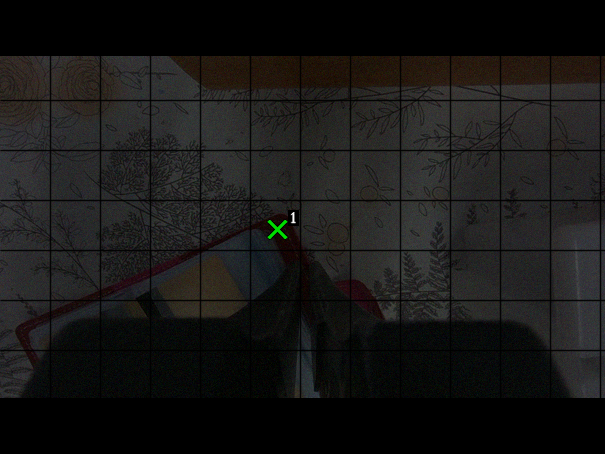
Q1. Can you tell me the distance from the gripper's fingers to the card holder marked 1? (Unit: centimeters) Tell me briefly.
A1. Around 2.3 centimetres, I'd say.

